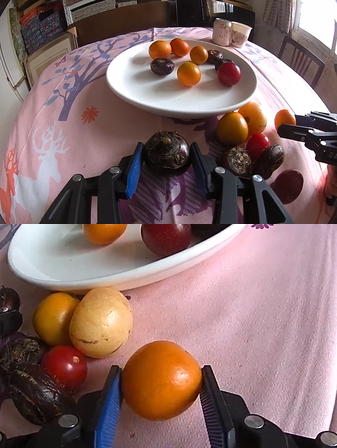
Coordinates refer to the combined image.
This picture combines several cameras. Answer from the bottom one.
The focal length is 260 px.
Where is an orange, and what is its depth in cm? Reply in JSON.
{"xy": [161, 379], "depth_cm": 10.1}
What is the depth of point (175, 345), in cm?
11.5
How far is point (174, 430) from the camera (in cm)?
12.2
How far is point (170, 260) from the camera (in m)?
0.149
